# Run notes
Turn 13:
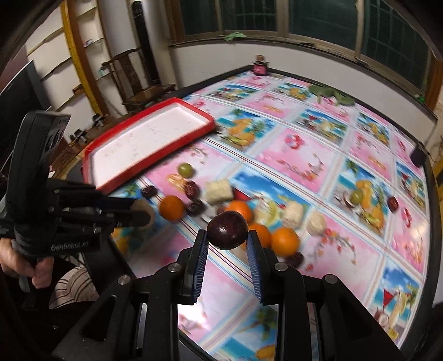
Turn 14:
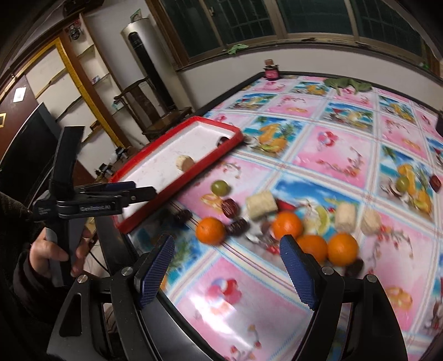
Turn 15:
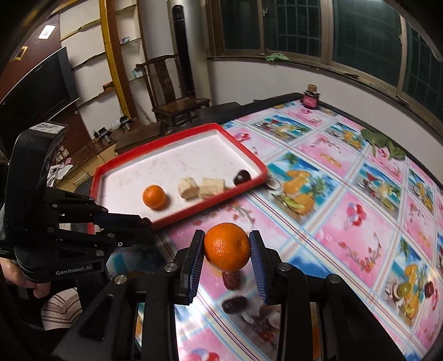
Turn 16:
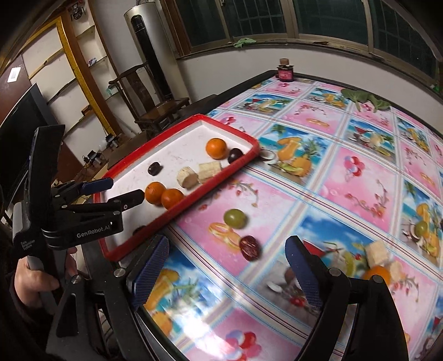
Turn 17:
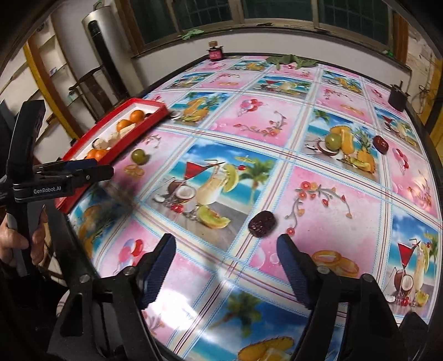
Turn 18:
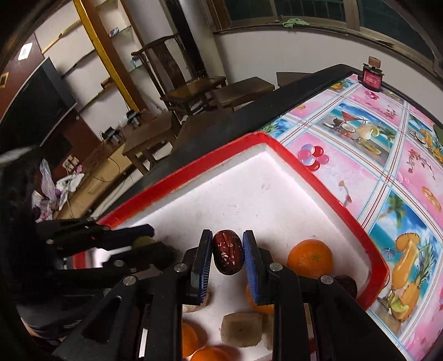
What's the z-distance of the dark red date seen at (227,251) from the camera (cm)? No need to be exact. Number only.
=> 11
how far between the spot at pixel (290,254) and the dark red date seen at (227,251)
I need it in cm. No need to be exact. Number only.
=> 5
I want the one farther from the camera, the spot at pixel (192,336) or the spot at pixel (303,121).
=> spot at pixel (303,121)
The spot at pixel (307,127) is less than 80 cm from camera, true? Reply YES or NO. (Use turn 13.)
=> YES
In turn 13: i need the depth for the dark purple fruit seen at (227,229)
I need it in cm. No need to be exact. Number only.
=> 11
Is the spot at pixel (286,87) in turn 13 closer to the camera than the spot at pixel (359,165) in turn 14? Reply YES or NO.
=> NO
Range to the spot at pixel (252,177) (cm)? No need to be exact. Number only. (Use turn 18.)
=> 19
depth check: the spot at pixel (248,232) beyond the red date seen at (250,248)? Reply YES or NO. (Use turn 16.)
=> YES
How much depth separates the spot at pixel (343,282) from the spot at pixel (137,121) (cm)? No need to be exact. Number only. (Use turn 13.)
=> 24
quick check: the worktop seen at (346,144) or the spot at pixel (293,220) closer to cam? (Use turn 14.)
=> spot at pixel (293,220)
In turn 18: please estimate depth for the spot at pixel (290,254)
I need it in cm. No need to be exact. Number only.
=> 12
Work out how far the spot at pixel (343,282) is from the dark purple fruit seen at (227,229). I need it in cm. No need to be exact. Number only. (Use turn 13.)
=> 19
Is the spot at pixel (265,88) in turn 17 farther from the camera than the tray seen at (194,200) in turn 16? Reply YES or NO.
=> YES
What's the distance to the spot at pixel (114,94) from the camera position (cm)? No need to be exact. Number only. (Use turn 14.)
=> 147
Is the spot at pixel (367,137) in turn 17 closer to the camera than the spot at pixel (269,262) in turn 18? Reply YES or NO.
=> NO
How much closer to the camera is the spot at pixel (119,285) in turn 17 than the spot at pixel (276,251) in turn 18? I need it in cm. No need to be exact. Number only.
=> 8
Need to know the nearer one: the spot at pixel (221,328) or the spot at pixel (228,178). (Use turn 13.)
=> spot at pixel (221,328)
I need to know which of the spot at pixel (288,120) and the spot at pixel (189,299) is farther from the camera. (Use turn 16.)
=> spot at pixel (288,120)
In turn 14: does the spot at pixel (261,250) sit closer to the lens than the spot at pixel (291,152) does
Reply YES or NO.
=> YES
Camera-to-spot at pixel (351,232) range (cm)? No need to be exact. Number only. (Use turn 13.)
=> 20
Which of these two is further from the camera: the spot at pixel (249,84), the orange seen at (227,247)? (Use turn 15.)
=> spot at pixel (249,84)
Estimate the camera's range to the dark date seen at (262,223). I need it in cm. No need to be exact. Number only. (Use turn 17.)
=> 15
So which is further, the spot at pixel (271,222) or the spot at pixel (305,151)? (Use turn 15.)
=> spot at pixel (305,151)
